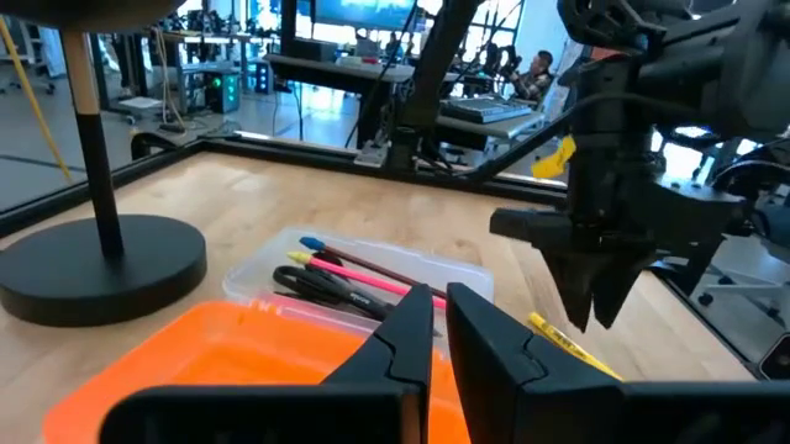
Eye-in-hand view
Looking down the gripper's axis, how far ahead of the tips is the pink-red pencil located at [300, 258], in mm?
259 mm

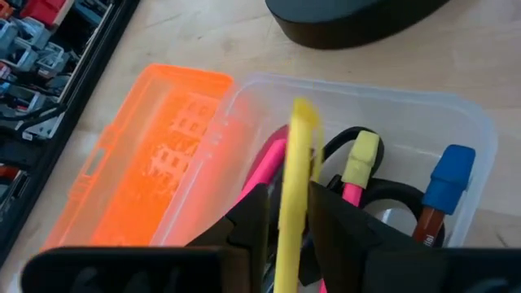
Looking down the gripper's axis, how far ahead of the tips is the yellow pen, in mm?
21 mm

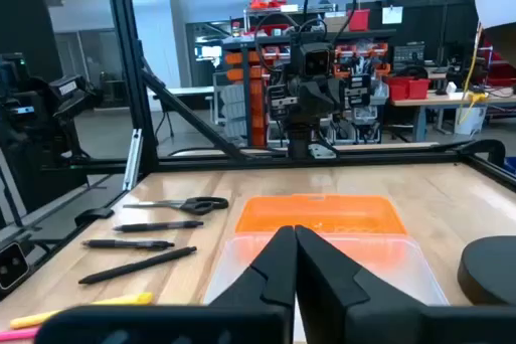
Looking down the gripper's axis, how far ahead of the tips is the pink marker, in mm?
144 mm

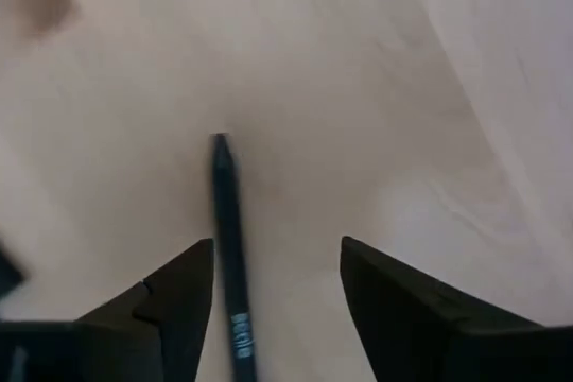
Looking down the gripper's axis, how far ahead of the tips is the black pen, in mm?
19 mm

